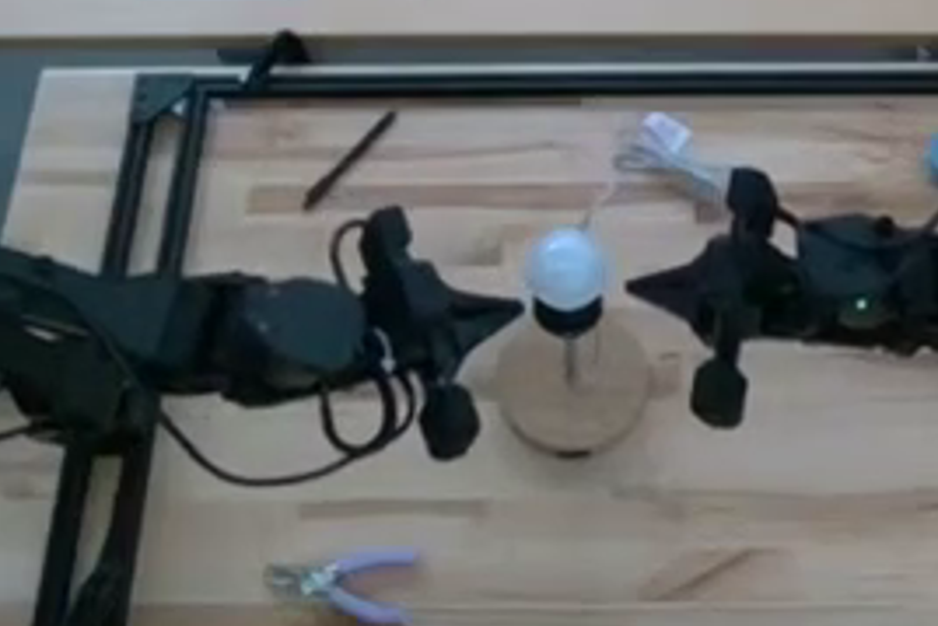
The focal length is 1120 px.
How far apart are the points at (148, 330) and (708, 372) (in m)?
0.377
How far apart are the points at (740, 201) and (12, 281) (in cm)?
49.4
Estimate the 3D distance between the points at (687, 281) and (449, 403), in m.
0.200
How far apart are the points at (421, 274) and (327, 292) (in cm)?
7.6
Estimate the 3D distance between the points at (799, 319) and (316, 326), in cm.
32.7
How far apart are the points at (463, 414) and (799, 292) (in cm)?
24.9
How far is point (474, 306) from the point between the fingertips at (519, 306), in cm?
4.2
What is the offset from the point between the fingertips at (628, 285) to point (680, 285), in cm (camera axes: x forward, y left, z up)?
-1.7, -3.9, 0.1
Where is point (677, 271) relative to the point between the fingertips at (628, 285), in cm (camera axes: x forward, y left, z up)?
-2.4, -3.6, 1.1
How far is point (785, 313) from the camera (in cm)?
77.8
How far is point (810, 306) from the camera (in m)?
0.779
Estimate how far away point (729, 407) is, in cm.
78.3
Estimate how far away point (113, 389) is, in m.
0.932
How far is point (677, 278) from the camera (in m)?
0.836
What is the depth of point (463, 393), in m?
0.777
